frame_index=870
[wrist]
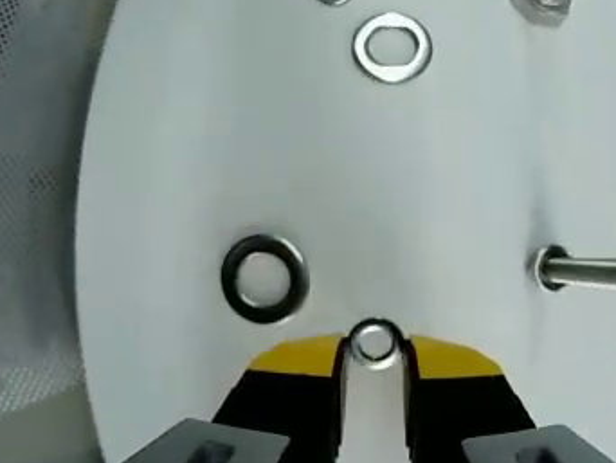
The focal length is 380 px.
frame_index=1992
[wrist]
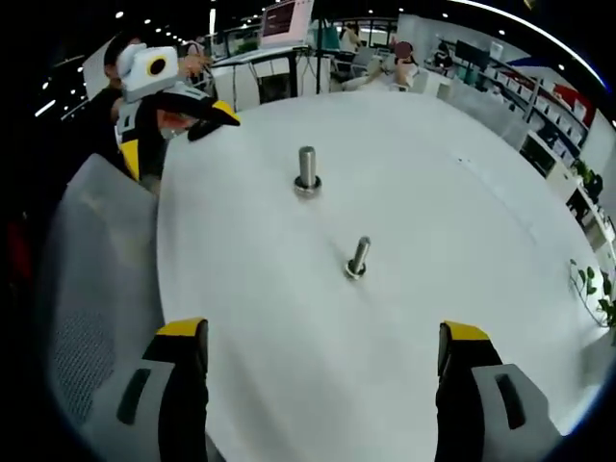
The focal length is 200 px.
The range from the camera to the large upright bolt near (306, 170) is 243 millimeters.
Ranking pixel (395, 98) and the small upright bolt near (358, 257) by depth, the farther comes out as pixel (395, 98).
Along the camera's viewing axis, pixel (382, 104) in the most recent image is 533 millimeters out.
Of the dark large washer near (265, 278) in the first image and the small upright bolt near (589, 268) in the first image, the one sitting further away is the dark large washer.
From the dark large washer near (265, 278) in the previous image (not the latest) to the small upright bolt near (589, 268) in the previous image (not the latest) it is 120 millimeters.
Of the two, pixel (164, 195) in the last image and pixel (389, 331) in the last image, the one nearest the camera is pixel (389, 331) in the last image.
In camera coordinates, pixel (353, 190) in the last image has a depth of 278 millimeters.
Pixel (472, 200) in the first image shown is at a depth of 143 millimeters.
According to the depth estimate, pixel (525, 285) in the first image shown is 139 millimeters from the camera.
